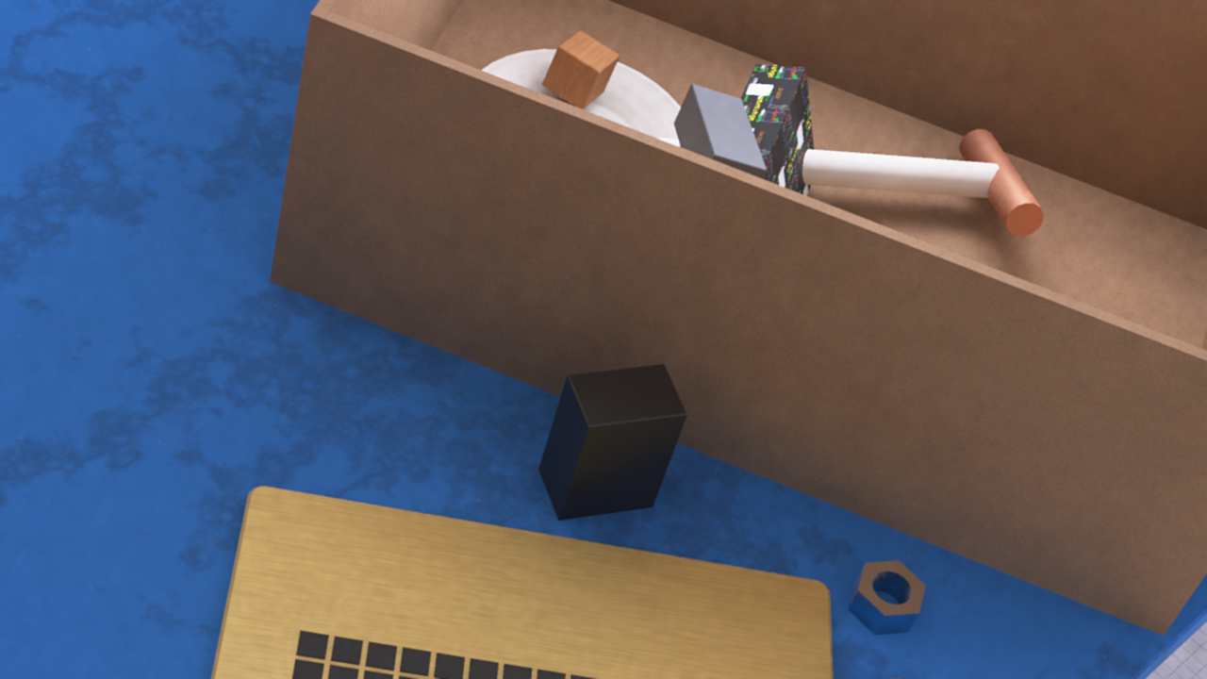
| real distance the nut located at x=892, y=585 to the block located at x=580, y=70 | 1.4 ft. |
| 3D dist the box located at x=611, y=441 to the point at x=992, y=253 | 1.4 ft. |
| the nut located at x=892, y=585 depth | 4.3 ft. |
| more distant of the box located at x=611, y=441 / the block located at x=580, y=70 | The block. |
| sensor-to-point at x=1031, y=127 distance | 5.3 ft. |
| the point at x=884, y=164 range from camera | 5.0 ft. |
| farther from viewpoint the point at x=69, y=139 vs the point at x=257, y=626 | The point at x=69, y=139. |
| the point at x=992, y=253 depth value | 5.1 ft. |
